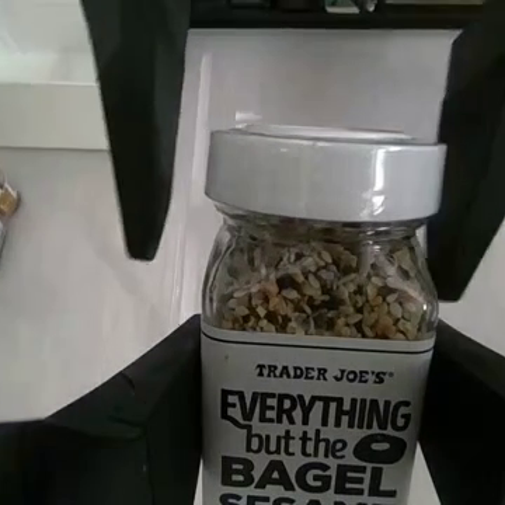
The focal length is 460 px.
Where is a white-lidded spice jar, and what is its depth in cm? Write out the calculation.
Location: (321, 307)
Opposite edges: (203, 313), (434, 321)
Size in the image = √((434 − 203)² + (321 − 313)²) = 231 px
True size ≈ 4.1 cm
Depth = focal length × true size ÷ size in the image = 460 × 4.1 ÷ 231 = 8.2 cm
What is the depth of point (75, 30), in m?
0.443
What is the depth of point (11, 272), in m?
0.356
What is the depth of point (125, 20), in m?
0.082
